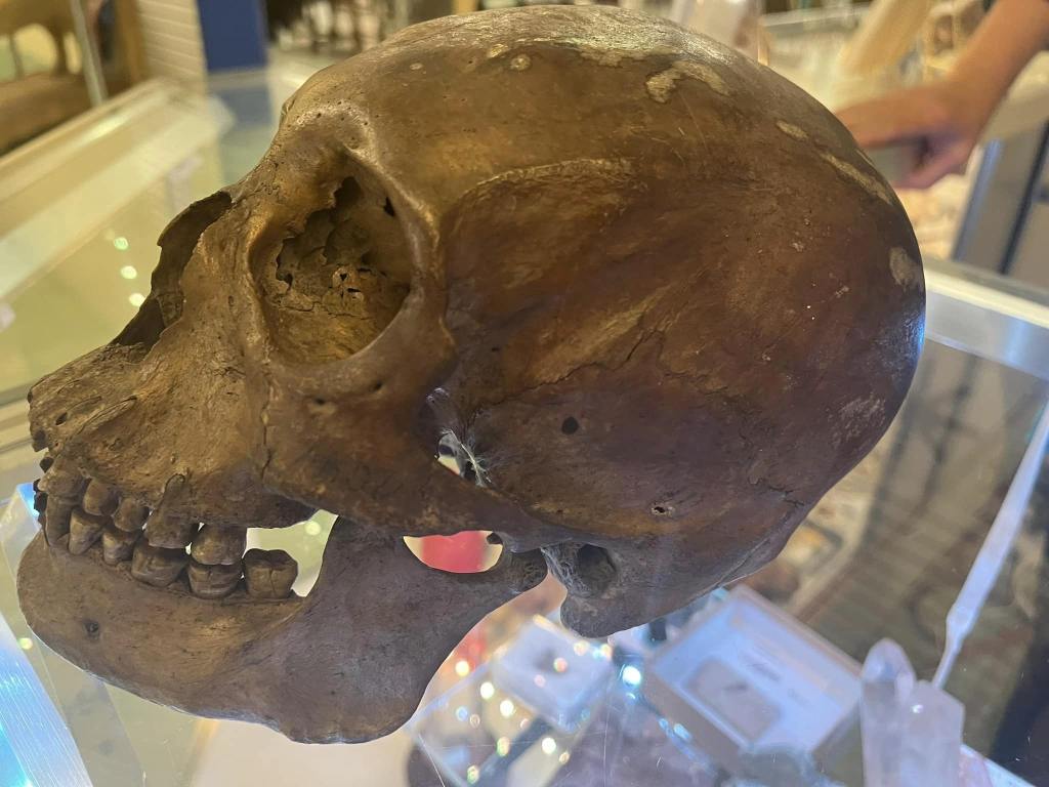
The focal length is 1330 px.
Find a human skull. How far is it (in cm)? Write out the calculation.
Pixel: (485, 335)
Opposite edges: (26, 599), (863, 159)
Size in pixels = sqrt((863 - 26)**2 + (599 - 159)**2) = 946 px
Real size ~ 20.5 cm
Depth = focal length * real size / size in pixels = 1330 * 20.5 / 946 = 28.8 cm
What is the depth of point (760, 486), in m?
0.296
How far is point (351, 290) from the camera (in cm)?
29.0
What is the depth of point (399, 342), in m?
0.272
